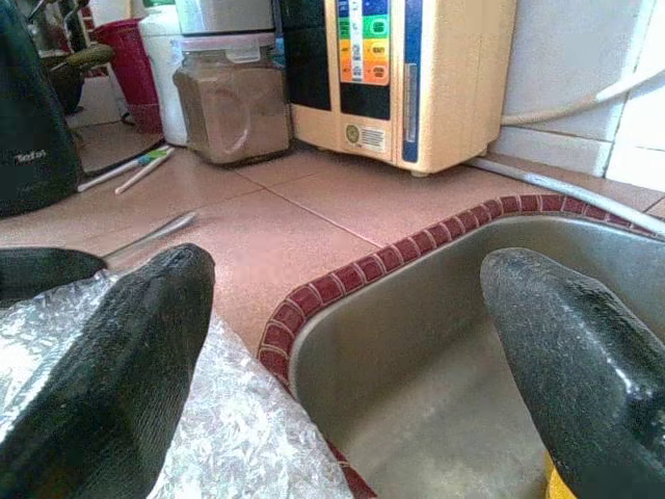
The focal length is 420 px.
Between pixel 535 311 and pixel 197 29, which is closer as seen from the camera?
pixel 535 311

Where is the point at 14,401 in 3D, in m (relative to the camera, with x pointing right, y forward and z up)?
(-0.041, 0.054, -0.021)

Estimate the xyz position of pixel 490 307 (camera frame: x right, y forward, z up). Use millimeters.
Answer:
(36, 95, -15)

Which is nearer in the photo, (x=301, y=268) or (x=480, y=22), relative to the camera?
(x=301, y=268)

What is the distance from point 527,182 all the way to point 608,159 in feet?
0.276

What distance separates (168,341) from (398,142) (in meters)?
0.356

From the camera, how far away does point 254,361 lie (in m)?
0.153

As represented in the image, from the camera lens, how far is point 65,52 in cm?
58.3

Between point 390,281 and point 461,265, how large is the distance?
89 millimetres

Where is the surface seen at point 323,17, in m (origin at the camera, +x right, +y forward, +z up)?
(-0.008, 0.415, 0.225)

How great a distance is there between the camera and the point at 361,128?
0.426m

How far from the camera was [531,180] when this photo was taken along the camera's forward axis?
401 millimetres

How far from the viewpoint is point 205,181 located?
46.4 centimetres

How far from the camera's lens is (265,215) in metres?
0.377

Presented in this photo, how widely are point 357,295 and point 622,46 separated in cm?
33.4

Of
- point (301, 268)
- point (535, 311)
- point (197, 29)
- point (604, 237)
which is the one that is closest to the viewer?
point (535, 311)

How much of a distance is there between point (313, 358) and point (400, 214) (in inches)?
6.20

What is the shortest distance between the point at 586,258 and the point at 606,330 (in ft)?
1.137

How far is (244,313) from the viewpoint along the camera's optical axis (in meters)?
0.255

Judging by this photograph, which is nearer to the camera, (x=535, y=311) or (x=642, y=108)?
(x=535, y=311)

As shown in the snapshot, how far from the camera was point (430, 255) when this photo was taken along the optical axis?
1.074 ft

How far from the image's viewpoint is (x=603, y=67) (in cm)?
38.8

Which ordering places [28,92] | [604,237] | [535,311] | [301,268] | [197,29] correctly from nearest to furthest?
[535,311], [301,268], [604,237], [28,92], [197,29]
